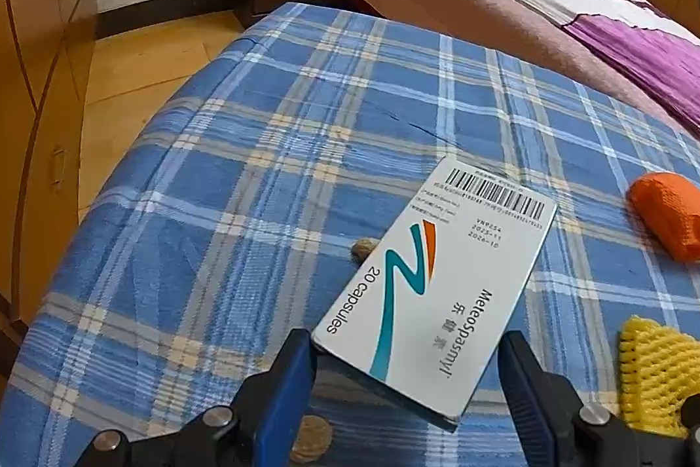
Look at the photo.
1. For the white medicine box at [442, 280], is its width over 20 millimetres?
yes
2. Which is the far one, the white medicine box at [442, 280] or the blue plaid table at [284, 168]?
the blue plaid table
